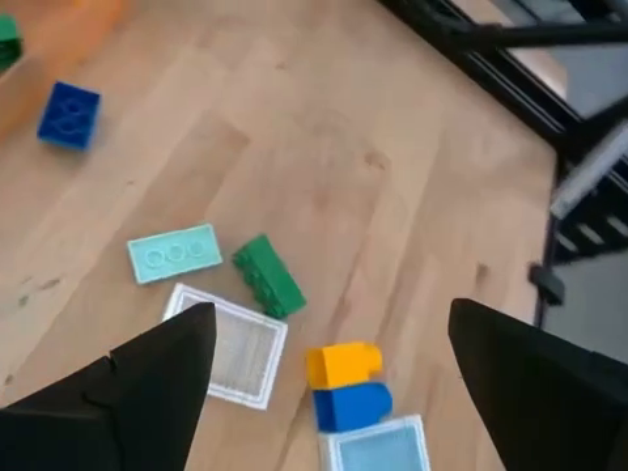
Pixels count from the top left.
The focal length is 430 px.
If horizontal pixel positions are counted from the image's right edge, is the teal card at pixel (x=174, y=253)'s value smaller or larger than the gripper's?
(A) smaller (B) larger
B
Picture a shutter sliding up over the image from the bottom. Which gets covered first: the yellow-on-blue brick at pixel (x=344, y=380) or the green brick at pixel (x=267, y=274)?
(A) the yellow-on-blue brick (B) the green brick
A
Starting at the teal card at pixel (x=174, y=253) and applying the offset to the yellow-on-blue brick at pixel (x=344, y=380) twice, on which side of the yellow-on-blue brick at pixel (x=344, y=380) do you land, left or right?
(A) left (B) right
B
